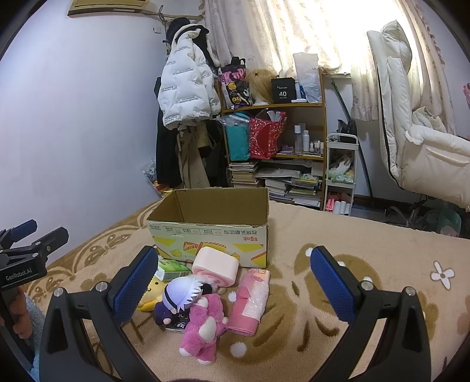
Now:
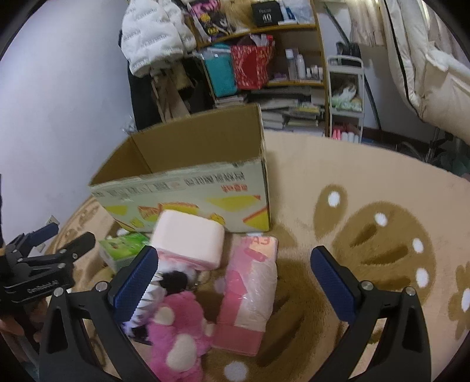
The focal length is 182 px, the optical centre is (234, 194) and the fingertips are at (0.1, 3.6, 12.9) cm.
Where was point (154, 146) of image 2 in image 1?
[191, 202]
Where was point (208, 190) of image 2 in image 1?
[235, 238]
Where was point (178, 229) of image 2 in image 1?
[213, 258]
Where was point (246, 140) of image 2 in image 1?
[257, 210]
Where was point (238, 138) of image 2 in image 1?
[251, 208]
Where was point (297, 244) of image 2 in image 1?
[282, 277]
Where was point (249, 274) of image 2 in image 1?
[253, 287]
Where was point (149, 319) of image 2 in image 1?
[194, 303]
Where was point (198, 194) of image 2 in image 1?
[228, 239]
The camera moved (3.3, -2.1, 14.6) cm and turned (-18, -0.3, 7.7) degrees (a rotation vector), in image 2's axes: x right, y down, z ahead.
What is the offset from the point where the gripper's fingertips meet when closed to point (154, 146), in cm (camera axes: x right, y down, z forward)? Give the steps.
Match in image 1: (191, 202)
Lens distortion: too large to triangulate
Depth by eye ≈ 30.7 cm
Right of the camera ≈ -15.0 cm
Down from the camera ≈ -9.0 cm
From the fingertips = (right, down, depth) - fingertips = (-15.0, -9.0, 30.7) - (0.1, 3.6, 12.9) = (-15.1, -12.6, 17.8) cm
Between the fingers? no
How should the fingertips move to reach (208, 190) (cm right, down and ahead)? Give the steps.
Match in image 1: (235, 238)
Lens distortion: small
Without the rotation = (235, 238) rotated by (18, 0.3, -7.7) degrees = (238, 180)
Shift in x = 238 - 208 = 30 px
Pixels from centre = 238 - 234 = 4 px
Depth = (focal length * move right - pixels from centre * move ahead) / shift = (182 * 3.3 - 4 * 14.6) / 30 = (600.6 - 58.4) / 30 = 542.2 / 30 = 18.1 cm
Right of the camera = (x - centre x) * depth / focal length = (208 - 234) * 18.1 / 182 = -2.6 cm
Down from the camera = (y - centre y) * depth / focal length = (190 - 194) * 18.1 / 182 = -0.4 cm
From the fingertips = (right, down, depth) - fingertips = (-2.6, -0.4, 18.1) - (0.1, 3.6, 12.9) = (-2.7, -4.0, 5.2) cm
Between the fingers? no
